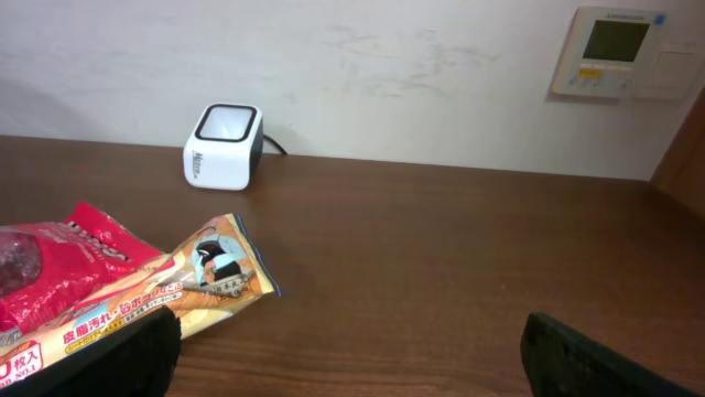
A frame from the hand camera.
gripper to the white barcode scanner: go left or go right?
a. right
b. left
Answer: b. left
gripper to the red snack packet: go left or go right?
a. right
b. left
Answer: b. left
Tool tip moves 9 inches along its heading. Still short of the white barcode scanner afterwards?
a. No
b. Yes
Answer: b. Yes
